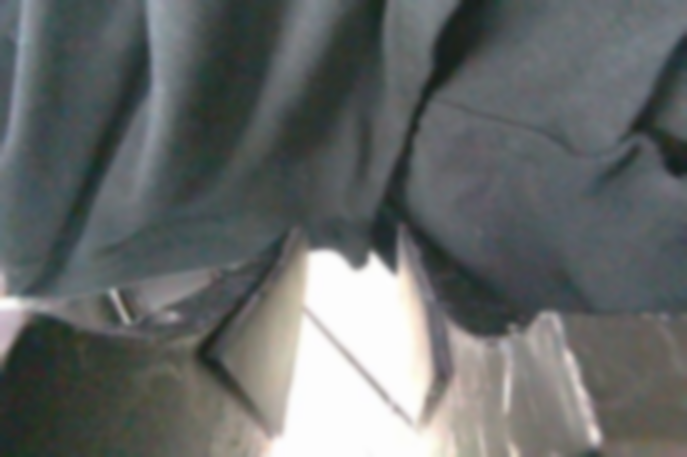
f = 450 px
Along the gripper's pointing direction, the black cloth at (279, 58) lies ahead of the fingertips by 18 mm.
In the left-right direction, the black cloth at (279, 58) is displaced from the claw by 18 mm to the left.
